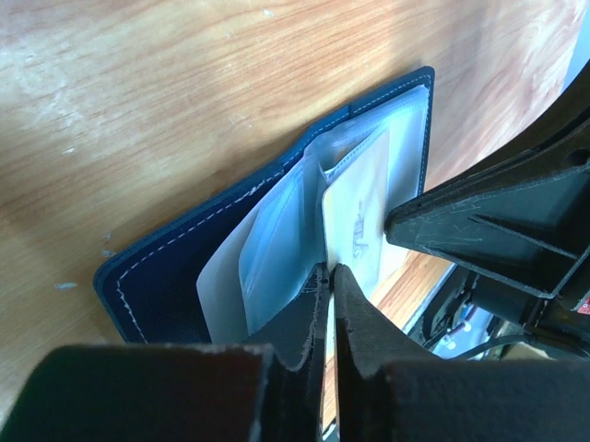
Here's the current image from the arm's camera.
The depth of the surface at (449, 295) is 347 mm.
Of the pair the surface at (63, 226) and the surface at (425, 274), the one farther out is the surface at (425, 274).
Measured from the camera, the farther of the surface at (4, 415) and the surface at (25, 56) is the surface at (4, 415).
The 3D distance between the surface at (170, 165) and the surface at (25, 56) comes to 36 mm.
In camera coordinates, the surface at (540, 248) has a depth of 169 mm.
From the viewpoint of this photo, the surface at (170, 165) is 104 mm away.
